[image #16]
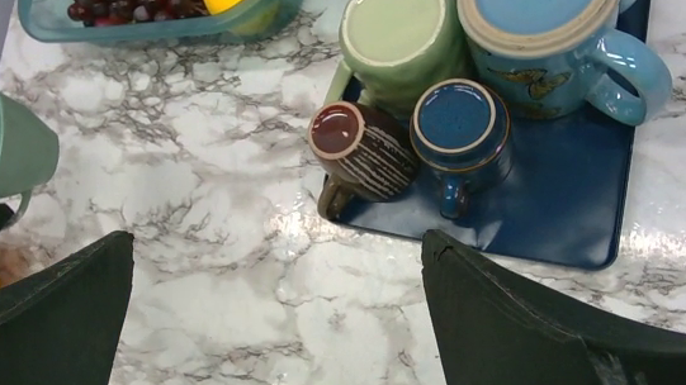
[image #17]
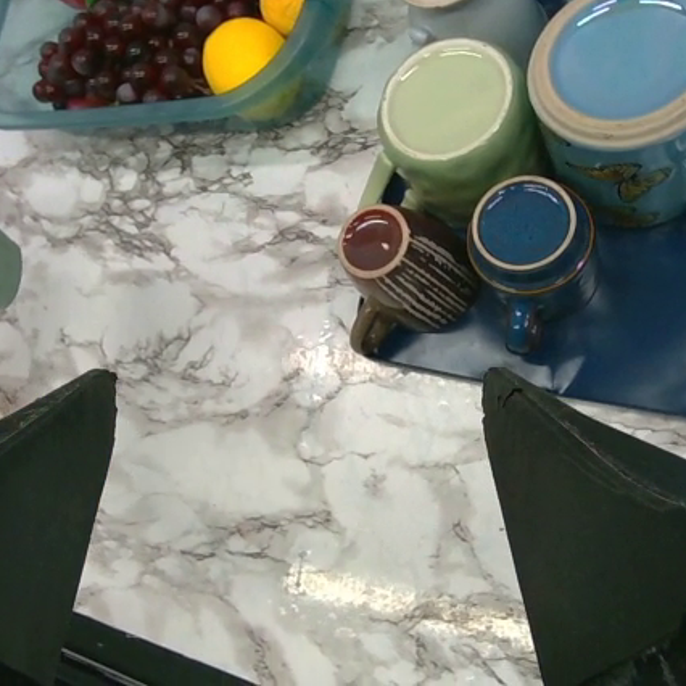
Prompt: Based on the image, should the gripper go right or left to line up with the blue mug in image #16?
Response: right

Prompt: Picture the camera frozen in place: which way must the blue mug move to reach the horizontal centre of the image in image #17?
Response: left

